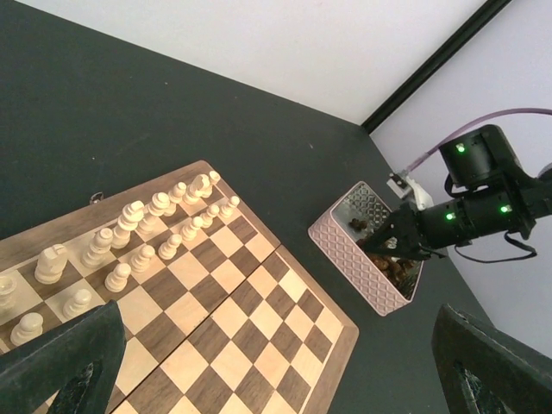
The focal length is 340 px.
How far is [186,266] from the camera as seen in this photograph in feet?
1.05

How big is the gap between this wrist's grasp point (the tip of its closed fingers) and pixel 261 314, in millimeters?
252

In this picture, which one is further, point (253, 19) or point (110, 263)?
point (253, 19)

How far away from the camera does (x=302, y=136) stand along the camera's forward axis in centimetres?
68.8

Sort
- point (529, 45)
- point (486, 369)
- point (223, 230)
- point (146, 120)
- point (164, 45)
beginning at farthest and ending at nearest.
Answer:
point (529, 45)
point (164, 45)
point (146, 120)
point (223, 230)
point (486, 369)

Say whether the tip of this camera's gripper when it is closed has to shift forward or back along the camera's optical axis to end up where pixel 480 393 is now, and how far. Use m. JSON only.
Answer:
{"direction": "back", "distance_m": 0.017}

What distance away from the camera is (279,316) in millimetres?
349

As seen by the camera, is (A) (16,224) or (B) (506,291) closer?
(A) (16,224)

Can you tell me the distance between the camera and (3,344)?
20.8 cm

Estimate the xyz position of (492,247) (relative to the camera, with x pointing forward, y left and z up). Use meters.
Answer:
(0.752, -0.484, -0.085)

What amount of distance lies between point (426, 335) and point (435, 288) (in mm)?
144

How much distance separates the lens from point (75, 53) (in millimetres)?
438

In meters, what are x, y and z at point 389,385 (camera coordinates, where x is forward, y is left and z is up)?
(0.419, -0.140, -0.221)

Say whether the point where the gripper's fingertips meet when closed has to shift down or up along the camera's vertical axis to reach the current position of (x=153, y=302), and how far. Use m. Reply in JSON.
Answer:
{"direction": "down", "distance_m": 0.044}

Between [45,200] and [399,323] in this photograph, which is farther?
[399,323]

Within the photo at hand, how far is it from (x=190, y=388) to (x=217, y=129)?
0.37m

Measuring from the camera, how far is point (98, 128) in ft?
1.26

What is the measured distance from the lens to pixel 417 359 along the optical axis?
0.48 m

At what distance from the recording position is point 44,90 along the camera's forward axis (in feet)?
1.22

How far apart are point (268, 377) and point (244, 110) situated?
45.3 cm

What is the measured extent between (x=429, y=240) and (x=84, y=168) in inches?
16.35

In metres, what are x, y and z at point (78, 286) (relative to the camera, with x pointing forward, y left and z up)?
(0.252, 0.149, -0.058)

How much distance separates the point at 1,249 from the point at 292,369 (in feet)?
0.85

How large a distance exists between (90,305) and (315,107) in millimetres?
734

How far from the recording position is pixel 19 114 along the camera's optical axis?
0.34 metres

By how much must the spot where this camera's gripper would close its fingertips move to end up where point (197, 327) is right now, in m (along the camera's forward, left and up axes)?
(0.194, 0.070, -0.068)

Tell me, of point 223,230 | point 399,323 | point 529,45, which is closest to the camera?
point 223,230
